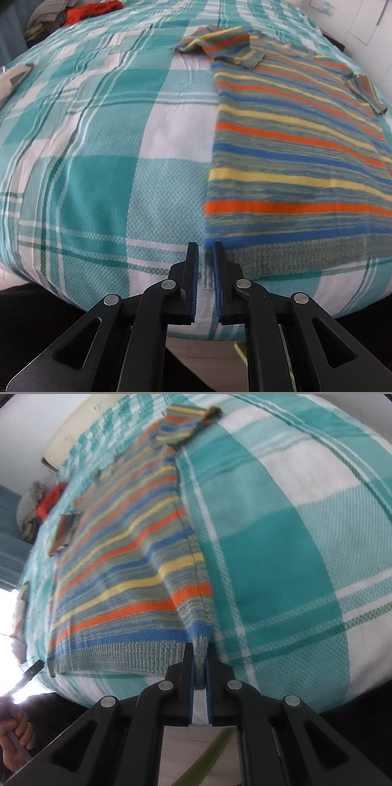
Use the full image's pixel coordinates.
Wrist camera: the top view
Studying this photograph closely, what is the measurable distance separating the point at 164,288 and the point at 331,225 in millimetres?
157

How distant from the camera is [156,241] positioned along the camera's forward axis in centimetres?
13.7

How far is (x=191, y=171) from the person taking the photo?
154 mm

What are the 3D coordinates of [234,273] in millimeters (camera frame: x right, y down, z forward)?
(20, 42, 92)

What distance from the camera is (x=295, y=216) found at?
0.142 m

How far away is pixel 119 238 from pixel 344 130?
31.0 centimetres

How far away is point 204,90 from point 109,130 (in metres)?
0.120

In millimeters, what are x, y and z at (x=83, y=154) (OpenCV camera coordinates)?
(-116, -43, 164)

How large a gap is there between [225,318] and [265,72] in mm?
307

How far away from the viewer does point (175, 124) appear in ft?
0.586

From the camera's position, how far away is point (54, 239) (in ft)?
0.435

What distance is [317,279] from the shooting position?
126 millimetres

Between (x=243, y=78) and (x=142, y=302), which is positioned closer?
(x=142, y=302)

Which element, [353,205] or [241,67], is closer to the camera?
[353,205]

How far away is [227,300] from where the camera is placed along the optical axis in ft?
0.237

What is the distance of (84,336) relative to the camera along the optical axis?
0.047 metres

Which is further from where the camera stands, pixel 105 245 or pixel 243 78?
pixel 243 78

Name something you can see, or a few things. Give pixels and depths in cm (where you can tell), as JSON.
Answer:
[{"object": "orange-red cloth", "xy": [91, 8]}, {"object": "short sleeve", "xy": [221, 45], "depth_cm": 22.0}, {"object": "striped knit sweater", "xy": [297, 144], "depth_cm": 17.2}]
